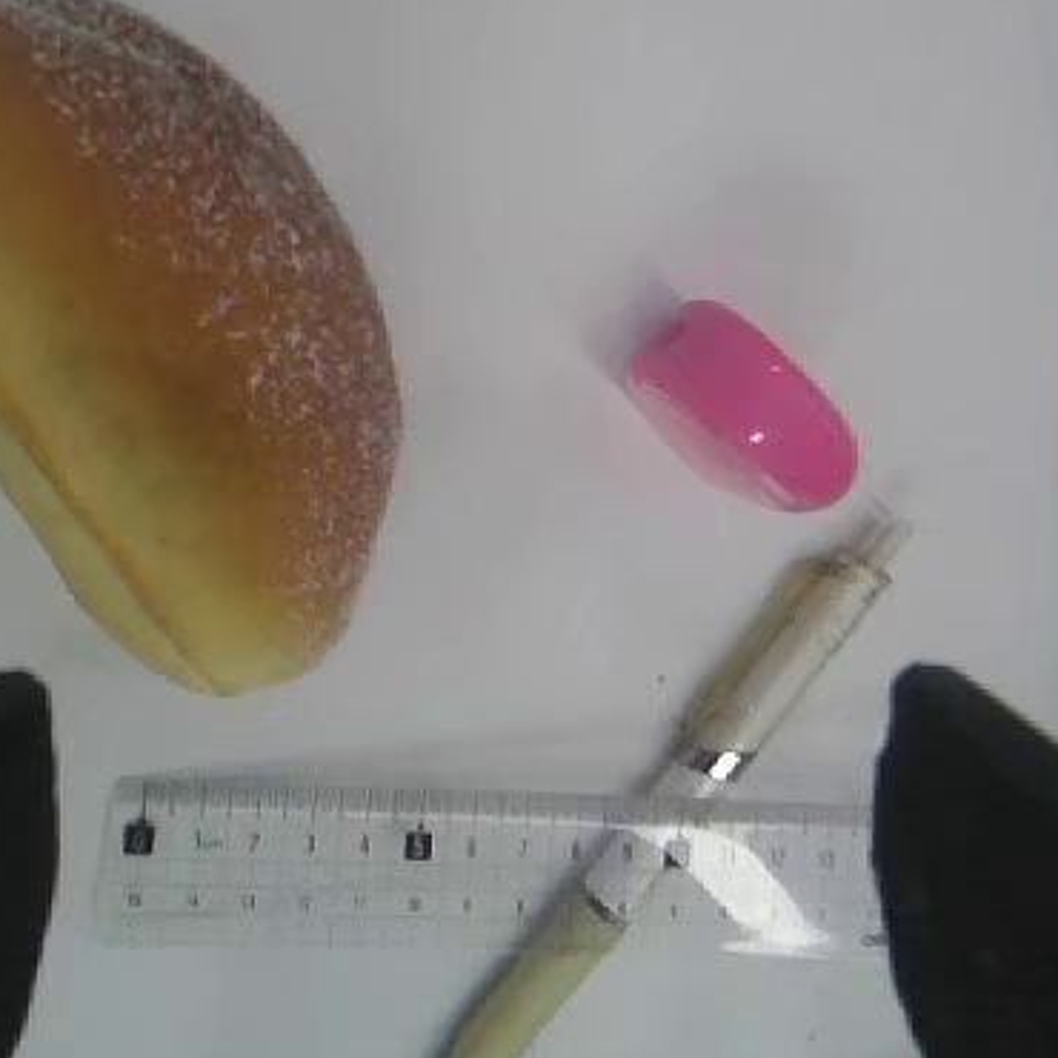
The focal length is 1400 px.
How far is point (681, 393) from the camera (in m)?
0.24
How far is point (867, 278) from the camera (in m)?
0.27
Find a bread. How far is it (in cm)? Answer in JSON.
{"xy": [87, 233], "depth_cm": 17.3}
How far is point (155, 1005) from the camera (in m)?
0.25
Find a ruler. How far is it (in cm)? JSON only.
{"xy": [215, 862], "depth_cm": 25.0}
